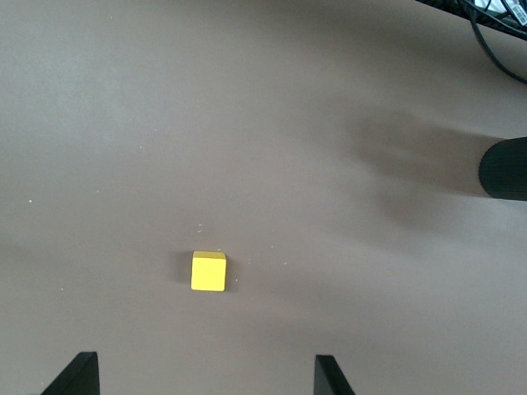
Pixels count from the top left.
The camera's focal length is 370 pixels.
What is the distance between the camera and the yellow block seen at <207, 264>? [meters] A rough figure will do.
0.54 meters
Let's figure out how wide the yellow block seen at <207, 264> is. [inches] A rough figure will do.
2 inches
